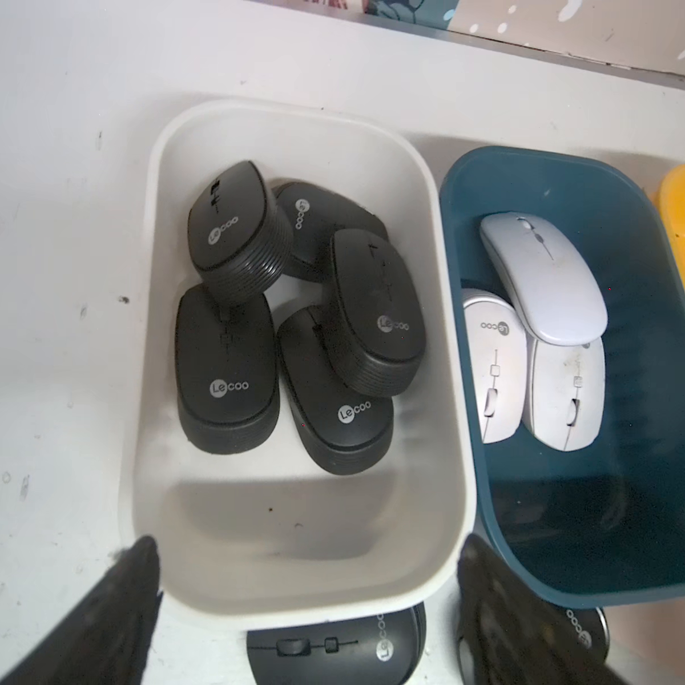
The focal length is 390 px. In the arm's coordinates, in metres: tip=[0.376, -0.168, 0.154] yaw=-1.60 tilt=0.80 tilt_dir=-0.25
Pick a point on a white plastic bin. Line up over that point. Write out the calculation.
White plastic bin: pixel (294, 533)
Where the gripper would land: (254, 502)
Offset right in the image: about 0.024 m
Offset up in the image: about -0.016 m
Image right, in the arm's axes = (cos(yaw), sin(yaw)) = (cos(-1.60), sin(-1.60)) = (-0.029, -1.000)
Image up, in the arm's axes = (-sin(yaw), cos(yaw)) = (1.000, -0.029)
Move = offset right * image right + offset up * image up = 0.024 * (-0.029, -1.000) + (-0.016) * (1.000, -0.029) = (-0.017, -0.024) m
New position = tip + move = (0.376, -0.168) + (-0.017, -0.024) = (0.359, -0.192) m
Distance to move = sqrt((-0.017)^2 + (-0.024)^2) = 0.029 m
Lined up already (within 0.02 m)? 0.029 >= 0.02, so no
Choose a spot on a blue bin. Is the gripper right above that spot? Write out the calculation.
Blue bin: pixel (621, 521)
Where the gripper would land: (254, 502)
Offset right in the image: about 0.243 m
Offset up in the image: about -0.014 m
Image right, in the arm's axes = (cos(yaw), sin(yaw)) = (cos(-1.60), sin(-1.60)) = (-0.029, -1.000)
Image up, in the arm's axes = (-sin(yaw), cos(yaw)) = (1.000, -0.029)
Move = offset right * image right + offset up * image up = 0.243 * (-0.029, -1.000) + (-0.014) * (1.000, -0.029) = (-0.021, -0.243) m
New position = tip + move = (0.376, -0.168) + (-0.021, -0.243) = (0.355, -0.411) m
Distance to move = sqrt((-0.021)^2 + (-0.243)^2) = 0.244 m
Lined up (within 0.02 m)? 0.244 >= 0.02, so no
